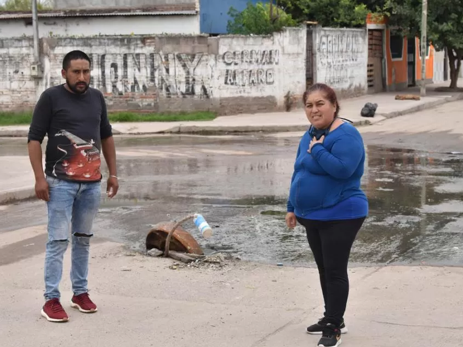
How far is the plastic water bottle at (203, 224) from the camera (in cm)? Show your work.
Opposite edges: (194, 214), (210, 236)
Real size ≈ 22.7 cm
Size in pixels = √((210 - 194)² + (236 - 214)²) = 27 px
Focal length ≈ 750 px
Depth = focal length · real size / size in pixels = 750 · 22.7 / 27 = 630.6 cm
